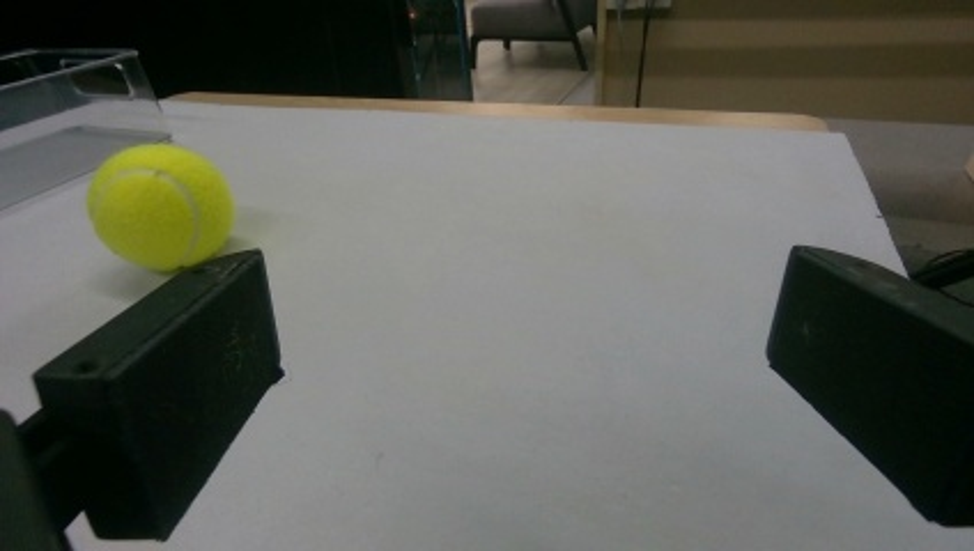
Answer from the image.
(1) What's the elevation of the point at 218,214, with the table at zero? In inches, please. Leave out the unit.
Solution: 1.1
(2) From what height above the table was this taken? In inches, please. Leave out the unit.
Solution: 5.9
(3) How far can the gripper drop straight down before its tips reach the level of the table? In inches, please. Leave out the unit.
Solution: 2.9
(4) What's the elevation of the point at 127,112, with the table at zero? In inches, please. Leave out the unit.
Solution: 1.5
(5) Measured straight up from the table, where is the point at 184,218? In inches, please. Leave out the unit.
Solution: 1.4
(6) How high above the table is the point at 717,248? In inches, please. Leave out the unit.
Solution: 0.0
